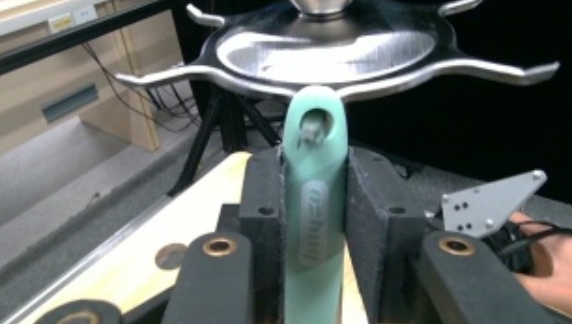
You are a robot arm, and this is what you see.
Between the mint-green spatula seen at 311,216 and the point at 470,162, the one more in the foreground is the mint-green spatula seen at 311,216.
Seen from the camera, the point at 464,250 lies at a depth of 7.1 cm.
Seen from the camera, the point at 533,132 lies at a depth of 126.7 cm.
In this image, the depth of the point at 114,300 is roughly 51.3 cm.
